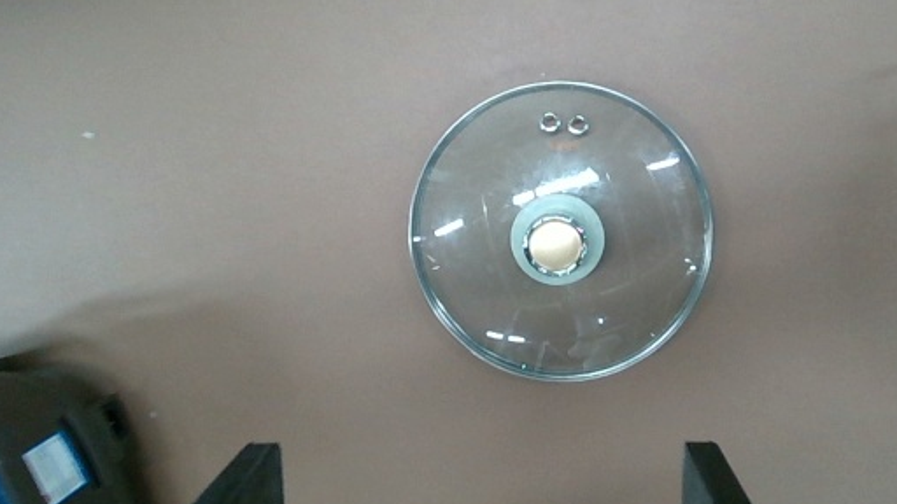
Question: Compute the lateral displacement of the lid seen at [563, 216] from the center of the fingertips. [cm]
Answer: 3.6 centimetres to the right

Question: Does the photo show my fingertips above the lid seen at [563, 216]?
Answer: No

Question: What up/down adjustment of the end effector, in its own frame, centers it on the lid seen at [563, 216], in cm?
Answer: 2.1 centimetres up

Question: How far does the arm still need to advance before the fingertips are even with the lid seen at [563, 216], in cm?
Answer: About 34.6 centimetres

